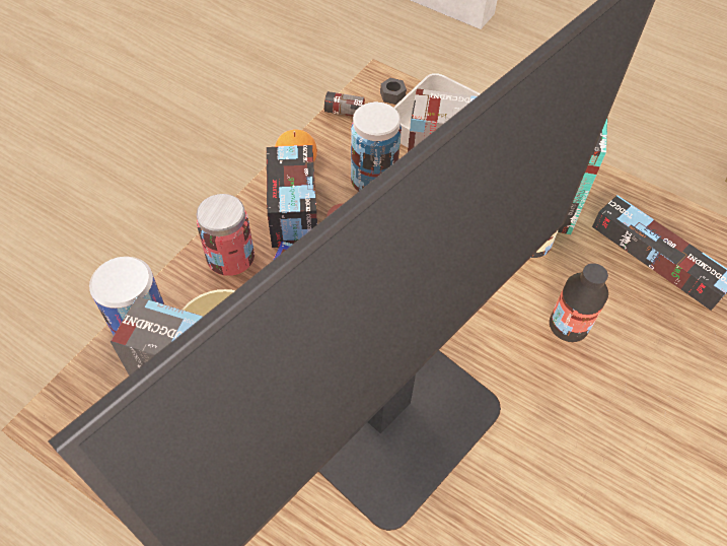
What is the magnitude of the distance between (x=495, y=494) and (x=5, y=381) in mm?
1392

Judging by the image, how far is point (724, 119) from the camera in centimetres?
234.3

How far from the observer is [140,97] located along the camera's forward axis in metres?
2.338

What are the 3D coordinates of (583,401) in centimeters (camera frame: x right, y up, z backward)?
(27.7, -16.1, -89.8)

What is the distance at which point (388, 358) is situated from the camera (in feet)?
2.173

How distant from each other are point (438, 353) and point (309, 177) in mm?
302

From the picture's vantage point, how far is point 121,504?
1.389ft

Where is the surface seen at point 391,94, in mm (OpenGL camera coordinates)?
(47, 292, -1180)

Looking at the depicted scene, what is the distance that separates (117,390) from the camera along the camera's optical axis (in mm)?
357

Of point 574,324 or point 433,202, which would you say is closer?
point 433,202

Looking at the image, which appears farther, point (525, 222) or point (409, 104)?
point (409, 104)

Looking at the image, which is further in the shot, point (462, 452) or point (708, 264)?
point (708, 264)

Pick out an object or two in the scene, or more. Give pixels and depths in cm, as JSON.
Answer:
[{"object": "bottle", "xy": [580, 303], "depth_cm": 87.6}, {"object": "monitor", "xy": [359, 323], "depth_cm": 54.7}, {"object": "box", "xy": [290, 193], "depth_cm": 97.8}, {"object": "jar", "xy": [373, 142], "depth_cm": 98.6}]

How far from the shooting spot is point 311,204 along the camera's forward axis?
0.968 meters

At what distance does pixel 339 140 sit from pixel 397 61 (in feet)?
4.687

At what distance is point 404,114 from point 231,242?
406mm

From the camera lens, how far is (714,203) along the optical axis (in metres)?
2.137

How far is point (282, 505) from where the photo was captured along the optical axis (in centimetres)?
68.5
